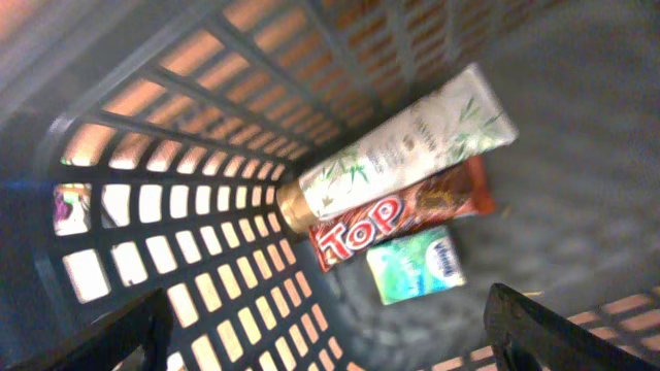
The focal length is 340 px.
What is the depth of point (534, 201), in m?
0.290
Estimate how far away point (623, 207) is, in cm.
26.6
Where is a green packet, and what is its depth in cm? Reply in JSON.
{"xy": [414, 262], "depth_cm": 29.1}
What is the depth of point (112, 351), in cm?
7.1
